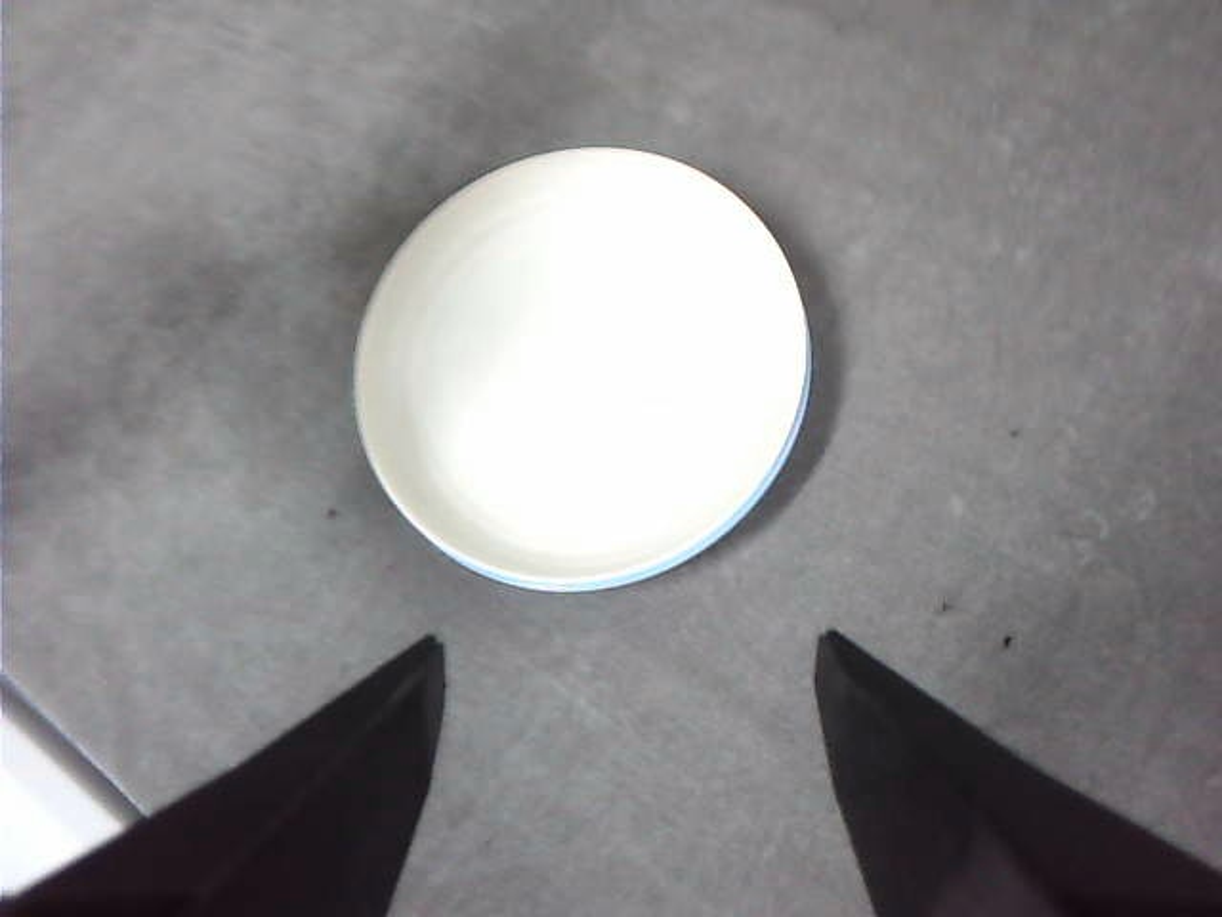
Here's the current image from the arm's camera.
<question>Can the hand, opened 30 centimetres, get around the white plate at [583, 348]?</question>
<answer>yes</answer>
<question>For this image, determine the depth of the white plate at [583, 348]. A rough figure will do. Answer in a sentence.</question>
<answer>The depth at the white plate at [583, 348] is 41 centimetres.</answer>
